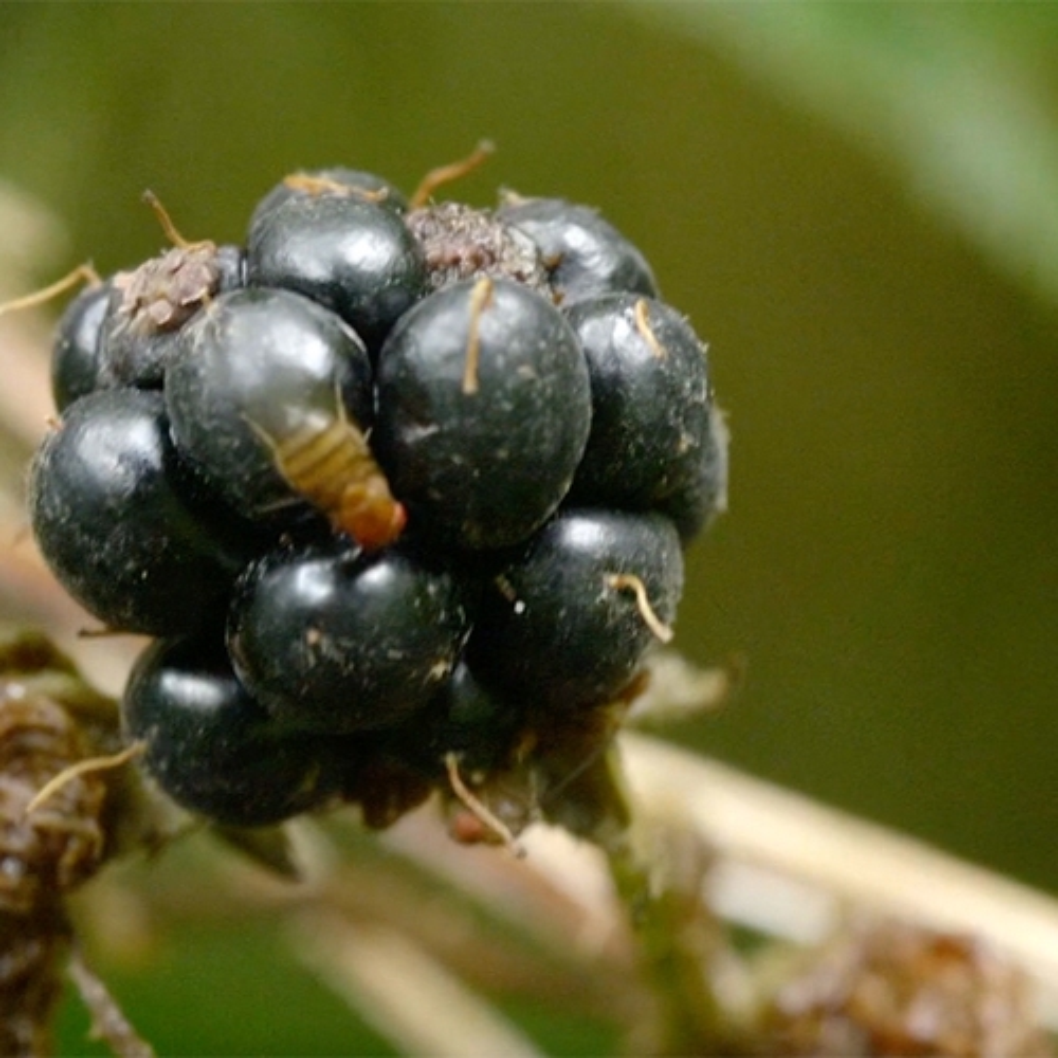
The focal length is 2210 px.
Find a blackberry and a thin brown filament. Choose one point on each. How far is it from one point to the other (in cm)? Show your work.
Blackberry: pixel (381, 500), depth ≈ 4.3 cm
Thin brown filament: pixel (83, 771), depth ≈ 5.2 cm
Gap across the image ≈ 1.0 cm
Depth gap = 5.2 − 4.3 = 0.9 cm
Straight-line distance = √(gap across the image² + depth gap²) = √(1.0² + 0.9²) = 1.3 cm
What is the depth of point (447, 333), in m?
0.044
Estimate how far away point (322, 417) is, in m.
0.043
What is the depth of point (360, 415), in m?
0.045
